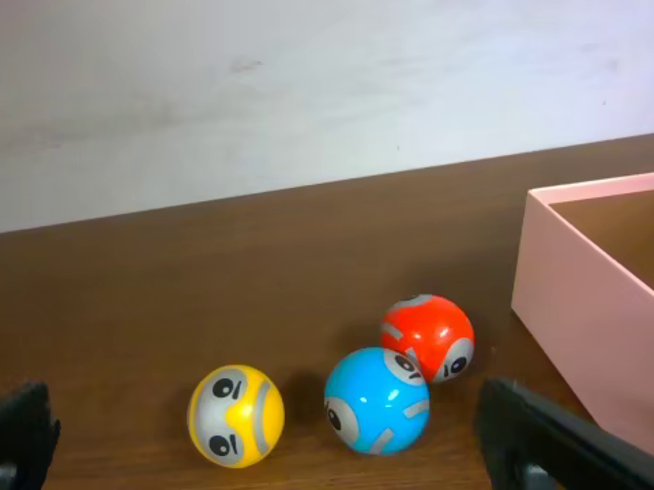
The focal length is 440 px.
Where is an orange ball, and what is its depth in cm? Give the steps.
Location: (427, 331)
Endpoints: (392, 305), (469, 364)
Apparent size = √((469 - 392)² + (364 - 305)²) = 97 px
Actual size ≈ 5.9 cm
Distance = focal length · actual size / apparent size = 440 · 5.9 / 97 = 26.8 cm
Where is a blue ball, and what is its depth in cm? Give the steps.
Location: (375, 400)
Endpoints: (376, 347), (376, 453)
Apparent size = 453 - 347 = 106 px
Actual size ≈ 5.7 cm
Distance = focal length · actual size / apparent size = 440 · 5.7 / 106 = 23.7 cm
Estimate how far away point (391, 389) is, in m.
0.234
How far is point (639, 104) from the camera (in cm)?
56.7
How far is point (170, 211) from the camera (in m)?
0.630
